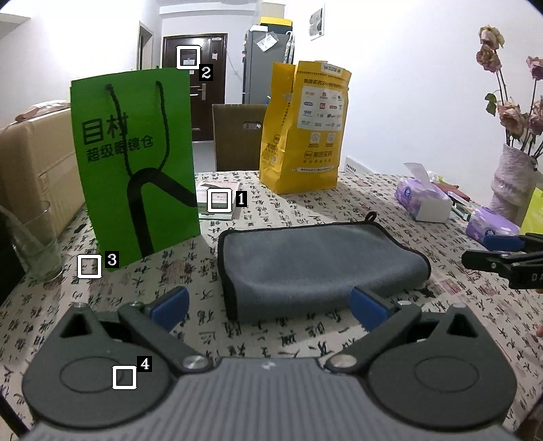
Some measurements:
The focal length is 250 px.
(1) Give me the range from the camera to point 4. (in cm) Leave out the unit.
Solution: 4.6
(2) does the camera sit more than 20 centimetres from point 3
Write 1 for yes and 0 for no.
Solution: 1
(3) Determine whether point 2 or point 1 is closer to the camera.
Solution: point 1
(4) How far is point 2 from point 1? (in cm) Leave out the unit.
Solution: 451.0
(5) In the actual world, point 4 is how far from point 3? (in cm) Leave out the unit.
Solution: 36.5
